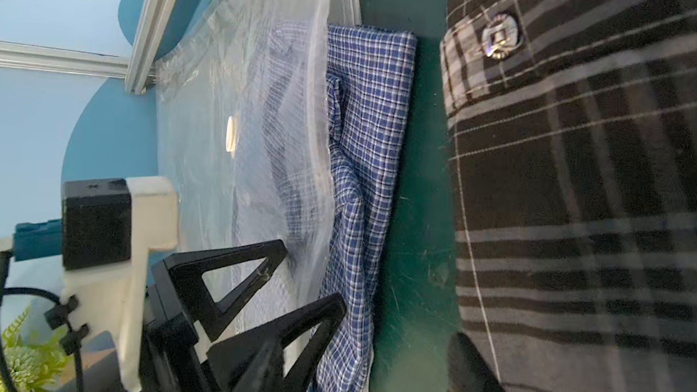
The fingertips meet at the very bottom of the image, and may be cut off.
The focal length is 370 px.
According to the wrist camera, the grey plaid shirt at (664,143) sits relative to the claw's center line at 2.1in up.
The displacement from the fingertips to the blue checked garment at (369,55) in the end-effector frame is 0.4in right, 1.7in up and 6.3in forward.
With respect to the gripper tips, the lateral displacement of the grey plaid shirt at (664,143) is 2.9in right.
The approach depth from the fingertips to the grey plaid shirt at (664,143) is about 0.7in.
